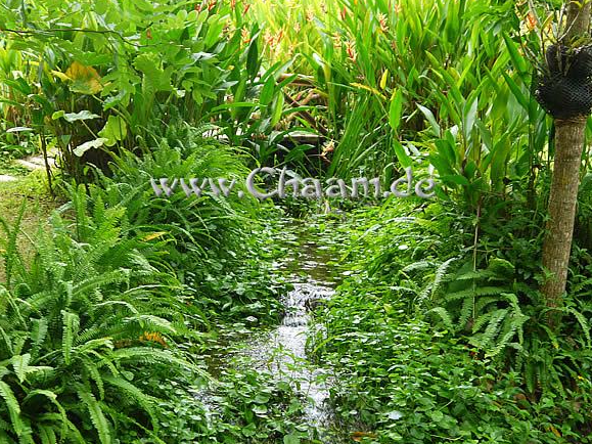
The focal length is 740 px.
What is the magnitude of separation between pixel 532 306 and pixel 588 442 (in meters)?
0.66

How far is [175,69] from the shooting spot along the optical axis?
4.29 m

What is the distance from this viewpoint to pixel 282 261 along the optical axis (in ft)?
15.9

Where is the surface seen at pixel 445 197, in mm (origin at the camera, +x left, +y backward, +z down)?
(-790, -3944, -127)

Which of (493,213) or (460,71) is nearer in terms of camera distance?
(493,213)

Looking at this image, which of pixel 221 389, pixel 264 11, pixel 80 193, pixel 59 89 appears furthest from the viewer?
pixel 264 11

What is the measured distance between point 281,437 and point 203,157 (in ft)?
7.19

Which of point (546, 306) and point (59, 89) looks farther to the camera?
point (59, 89)

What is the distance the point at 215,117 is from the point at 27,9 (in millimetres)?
3115

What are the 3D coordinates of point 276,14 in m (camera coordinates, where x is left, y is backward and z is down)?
(0.20, -7.74, -2.15)

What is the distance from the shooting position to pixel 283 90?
6.88m

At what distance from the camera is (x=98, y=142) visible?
188 inches

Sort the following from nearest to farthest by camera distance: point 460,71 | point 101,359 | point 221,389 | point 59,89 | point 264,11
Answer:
point 101,359, point 221,389, point 59,89, point 460,71, point 264,11

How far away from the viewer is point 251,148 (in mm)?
6239

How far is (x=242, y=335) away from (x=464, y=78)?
2552 millimetres

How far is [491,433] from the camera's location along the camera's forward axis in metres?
3.02

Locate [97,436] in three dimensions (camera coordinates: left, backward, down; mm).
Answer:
(703, -2600, 759)

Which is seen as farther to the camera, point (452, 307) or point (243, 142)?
point (243, 142)

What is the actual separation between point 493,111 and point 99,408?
2.81 m

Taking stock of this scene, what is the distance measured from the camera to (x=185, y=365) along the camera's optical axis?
2887 mm

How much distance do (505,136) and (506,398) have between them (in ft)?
4.45

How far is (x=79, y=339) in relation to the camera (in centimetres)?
274

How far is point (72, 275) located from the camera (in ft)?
10.0
